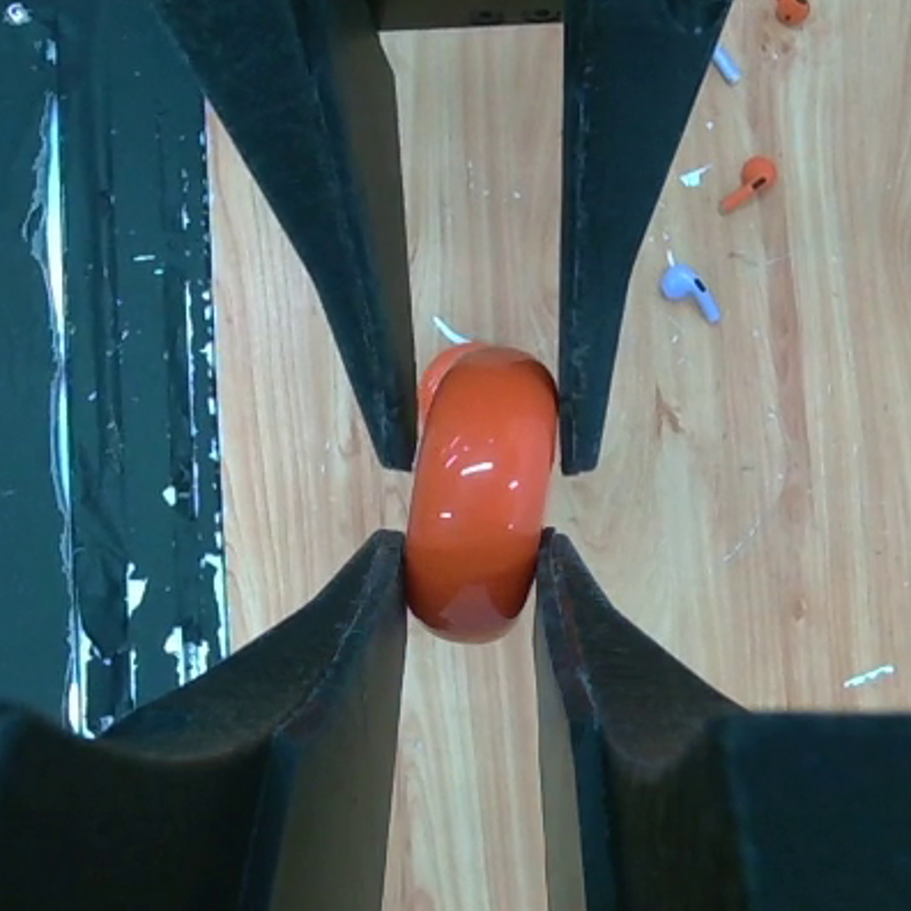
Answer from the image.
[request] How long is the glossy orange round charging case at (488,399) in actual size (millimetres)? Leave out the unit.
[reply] 47
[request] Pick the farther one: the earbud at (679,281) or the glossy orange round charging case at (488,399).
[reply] earbud
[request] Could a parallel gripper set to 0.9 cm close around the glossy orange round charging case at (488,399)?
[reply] No
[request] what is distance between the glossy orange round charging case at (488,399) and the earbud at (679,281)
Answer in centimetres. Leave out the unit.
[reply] 29.9
